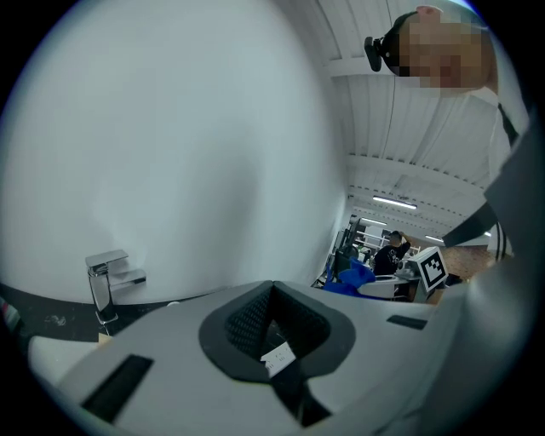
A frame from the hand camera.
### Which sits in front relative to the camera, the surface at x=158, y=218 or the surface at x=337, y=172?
surface at x=158, y=218

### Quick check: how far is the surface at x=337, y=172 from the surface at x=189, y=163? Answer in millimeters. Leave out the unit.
2711

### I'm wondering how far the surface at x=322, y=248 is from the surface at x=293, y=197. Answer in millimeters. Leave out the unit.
2366

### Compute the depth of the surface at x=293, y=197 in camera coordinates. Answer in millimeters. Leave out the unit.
1123

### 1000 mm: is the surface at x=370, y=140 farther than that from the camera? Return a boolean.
True

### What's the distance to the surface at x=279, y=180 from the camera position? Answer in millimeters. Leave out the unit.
894

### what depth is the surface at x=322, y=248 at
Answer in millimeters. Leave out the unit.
3037

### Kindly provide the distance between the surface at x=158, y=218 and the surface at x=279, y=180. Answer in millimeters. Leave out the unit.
745

